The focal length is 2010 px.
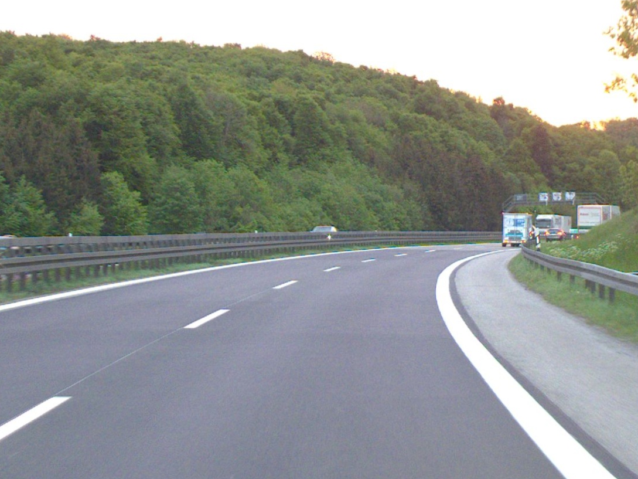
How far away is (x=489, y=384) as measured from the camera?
1962 centimetres

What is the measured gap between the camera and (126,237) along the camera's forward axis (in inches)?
2130

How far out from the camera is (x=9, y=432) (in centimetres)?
1448

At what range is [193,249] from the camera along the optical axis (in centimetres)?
6489

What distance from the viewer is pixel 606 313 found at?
3324cm

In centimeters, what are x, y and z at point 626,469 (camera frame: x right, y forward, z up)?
(199, 1294, -147)

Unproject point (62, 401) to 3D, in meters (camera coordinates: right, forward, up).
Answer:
(-2.17, 16.99, -1.36)

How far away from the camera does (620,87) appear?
5681 cm

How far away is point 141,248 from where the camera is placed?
58003 mm

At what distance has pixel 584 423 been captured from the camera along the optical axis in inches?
623

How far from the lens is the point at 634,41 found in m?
55.5
